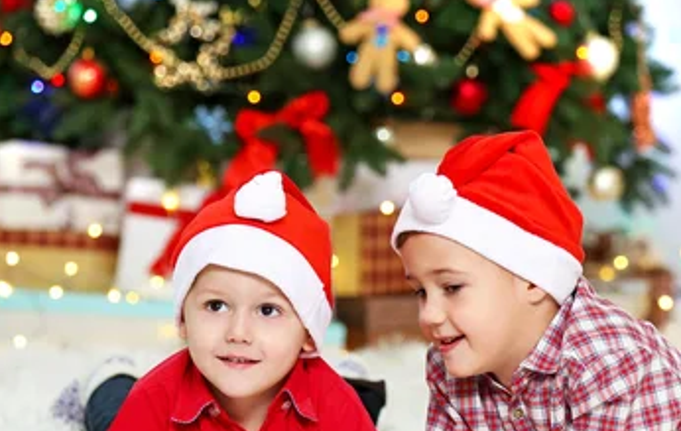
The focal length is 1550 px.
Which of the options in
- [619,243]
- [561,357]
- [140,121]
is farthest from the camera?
[619,243]

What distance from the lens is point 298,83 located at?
138 inches

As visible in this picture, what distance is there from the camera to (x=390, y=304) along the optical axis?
11.6ft

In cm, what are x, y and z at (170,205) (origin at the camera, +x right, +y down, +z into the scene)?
(-39, -2, 360)

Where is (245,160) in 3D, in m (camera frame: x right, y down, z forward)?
(-0.21, -0.12, 3.38)

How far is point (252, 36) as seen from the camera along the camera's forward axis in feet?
11.8

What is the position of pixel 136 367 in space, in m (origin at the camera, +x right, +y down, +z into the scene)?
(-0.33, 0.25, 2.53)

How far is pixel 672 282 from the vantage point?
4.10 meters

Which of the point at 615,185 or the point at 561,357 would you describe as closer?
the point at 561,357

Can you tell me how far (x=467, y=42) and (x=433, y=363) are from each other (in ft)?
6.34

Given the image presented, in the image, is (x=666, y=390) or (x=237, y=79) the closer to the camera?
(x=666, y=390)

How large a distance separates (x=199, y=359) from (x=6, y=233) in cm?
215

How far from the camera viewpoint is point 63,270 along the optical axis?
12.1 ft

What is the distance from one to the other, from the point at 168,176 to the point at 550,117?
0.88 metres

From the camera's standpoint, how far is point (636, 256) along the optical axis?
409 centimetres

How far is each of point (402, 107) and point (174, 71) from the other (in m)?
0.53

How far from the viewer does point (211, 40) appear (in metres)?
3.59

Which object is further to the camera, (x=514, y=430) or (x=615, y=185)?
(x=615, y=185)

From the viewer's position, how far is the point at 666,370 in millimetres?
1589

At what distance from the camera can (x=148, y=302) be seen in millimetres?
3475

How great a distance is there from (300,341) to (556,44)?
6.57 ft

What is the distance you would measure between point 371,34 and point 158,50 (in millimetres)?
512

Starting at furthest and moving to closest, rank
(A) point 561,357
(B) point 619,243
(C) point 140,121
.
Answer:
(B) point 619,243, (C) point 140,121, (A) point 561,357
